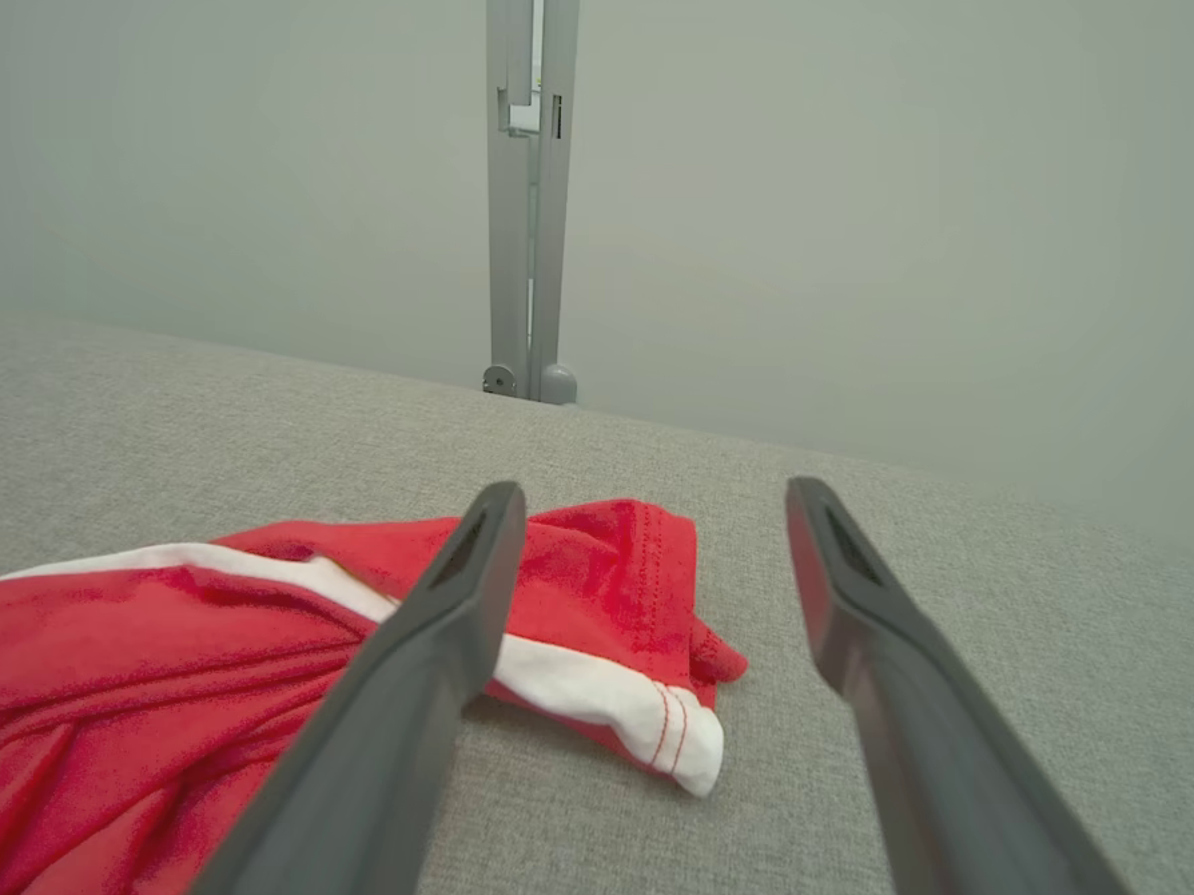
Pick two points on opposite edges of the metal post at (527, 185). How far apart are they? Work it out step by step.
Real size ~ 7.6 cm
Endpoints: (489, 185), (568, 186)
Apparent size = sqrt((568 - 489)**2 + (186 - 185)**2) = 79 px
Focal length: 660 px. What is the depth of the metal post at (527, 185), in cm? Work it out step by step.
Distance = focal length * real size / apparent size = 660 * 7.6 / 79 = 63.5 cm
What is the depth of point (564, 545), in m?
0.219
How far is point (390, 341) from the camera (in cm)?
73.6
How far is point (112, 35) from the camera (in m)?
0.615
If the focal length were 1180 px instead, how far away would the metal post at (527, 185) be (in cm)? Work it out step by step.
Distance = focal length * real size / apparent size = 1180 * 7.6 / 79 = 113.5 cm
